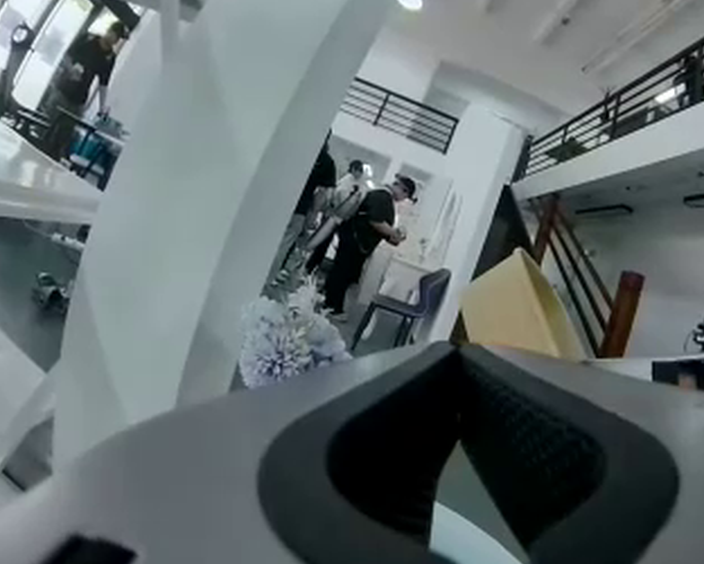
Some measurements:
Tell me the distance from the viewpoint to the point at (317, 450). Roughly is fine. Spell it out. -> seven centimetres
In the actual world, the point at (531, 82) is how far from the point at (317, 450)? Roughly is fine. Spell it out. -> six hundred thirty-eight centimetres
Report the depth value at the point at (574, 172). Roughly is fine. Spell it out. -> three hundred forty-eight centimetres
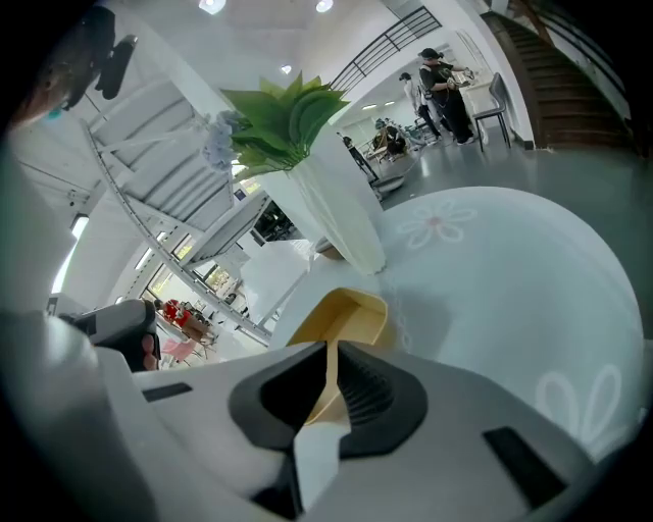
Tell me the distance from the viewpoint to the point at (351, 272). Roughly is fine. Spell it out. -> thirty-two centimetres
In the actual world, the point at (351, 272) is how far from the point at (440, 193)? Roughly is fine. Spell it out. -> twenty-nine centimetres
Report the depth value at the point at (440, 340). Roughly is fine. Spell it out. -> fourteen centimetres
